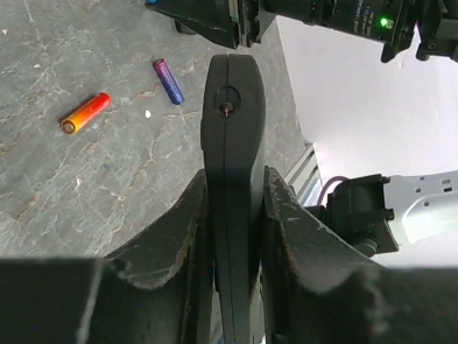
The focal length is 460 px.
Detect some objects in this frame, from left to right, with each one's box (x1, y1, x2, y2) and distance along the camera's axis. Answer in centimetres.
- orange and red battery: [62, 92, 112, 134]; 27.7 cm
- purple battery: [153, 58, 185, 105]; 38.6 cm

